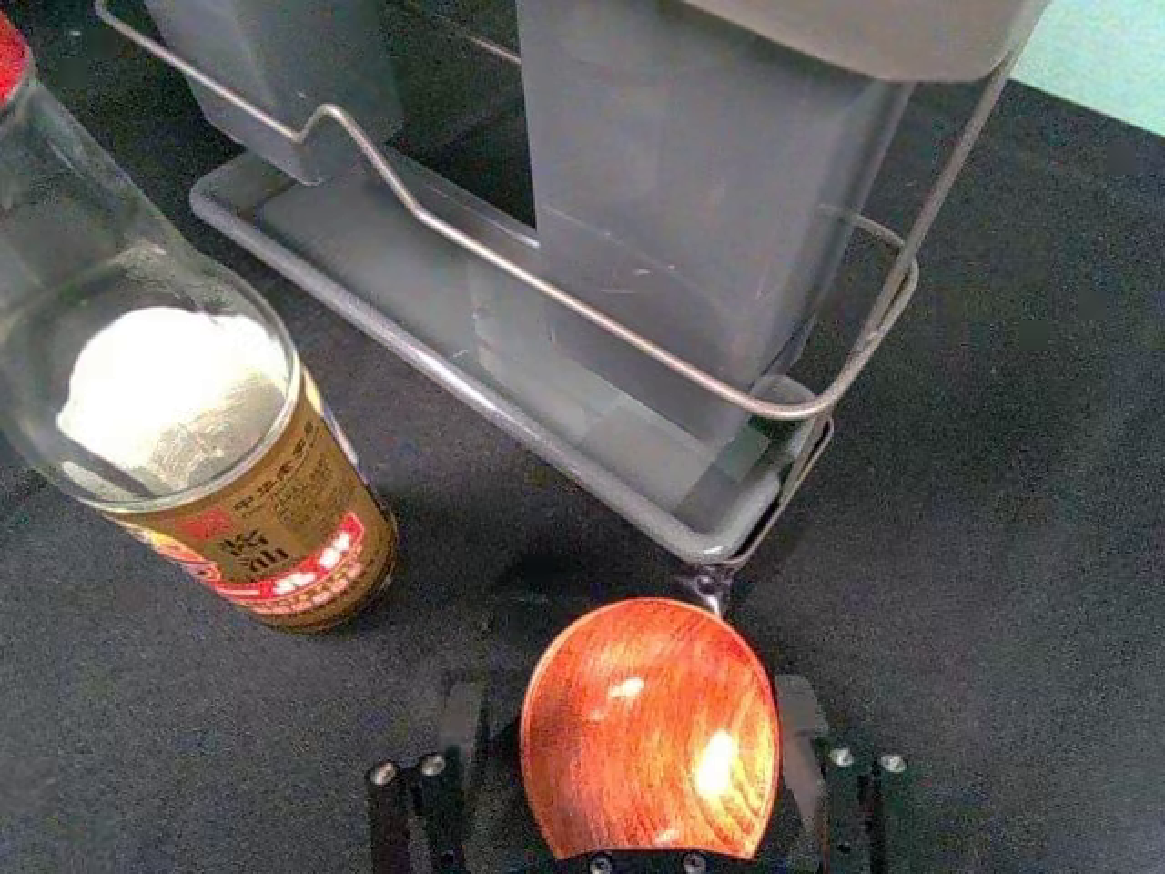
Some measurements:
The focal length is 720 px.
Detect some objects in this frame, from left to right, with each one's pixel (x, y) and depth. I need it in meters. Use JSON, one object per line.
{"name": "glass bottle", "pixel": [141, 374], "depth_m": 0.106}
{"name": "gray plastic container", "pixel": [290, 59], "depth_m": 0.191}
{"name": "gray utensil holder rack", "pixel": [461, 290], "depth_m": 0.246}
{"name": "gray plastic container", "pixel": [698, 175], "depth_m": 0.116}

